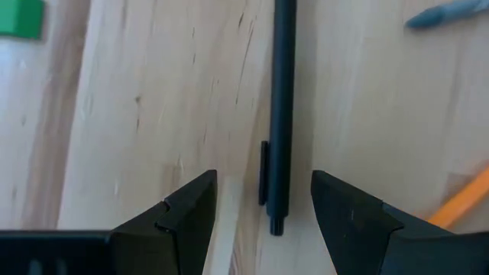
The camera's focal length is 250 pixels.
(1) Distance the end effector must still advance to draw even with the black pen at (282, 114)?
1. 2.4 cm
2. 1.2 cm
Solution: 2
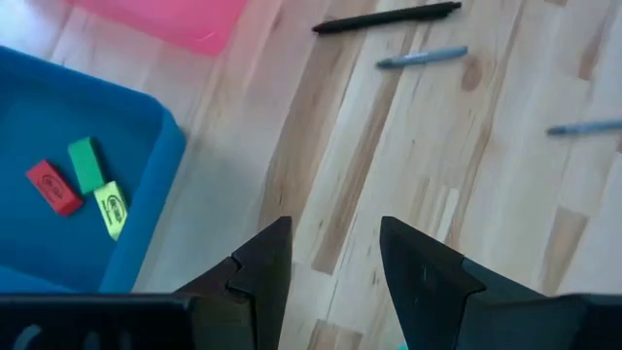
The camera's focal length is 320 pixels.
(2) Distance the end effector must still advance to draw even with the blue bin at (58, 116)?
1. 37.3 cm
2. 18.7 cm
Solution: 2
